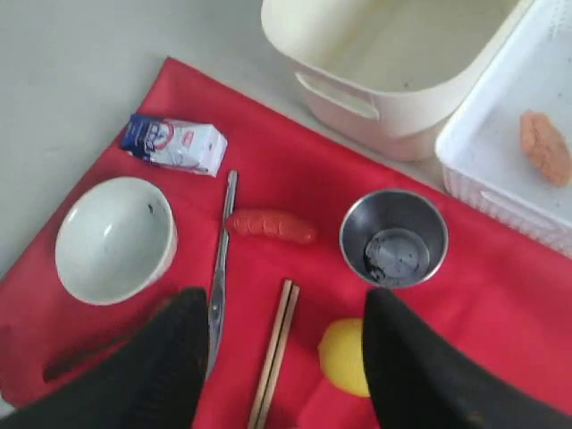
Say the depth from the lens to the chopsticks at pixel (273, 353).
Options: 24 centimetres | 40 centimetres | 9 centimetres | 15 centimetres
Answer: 40 centimetres
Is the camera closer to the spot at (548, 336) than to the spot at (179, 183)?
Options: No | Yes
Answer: Yes
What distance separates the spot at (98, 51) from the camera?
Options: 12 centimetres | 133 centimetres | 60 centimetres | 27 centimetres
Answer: 60 centimetres
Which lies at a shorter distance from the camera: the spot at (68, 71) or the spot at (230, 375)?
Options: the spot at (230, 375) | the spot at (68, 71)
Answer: the spot at (230, 375)
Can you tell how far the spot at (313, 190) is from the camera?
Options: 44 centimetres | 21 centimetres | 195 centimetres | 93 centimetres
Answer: 44 centimetres
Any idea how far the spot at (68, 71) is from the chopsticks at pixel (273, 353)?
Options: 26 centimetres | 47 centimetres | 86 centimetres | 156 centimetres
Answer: 47 centimetres
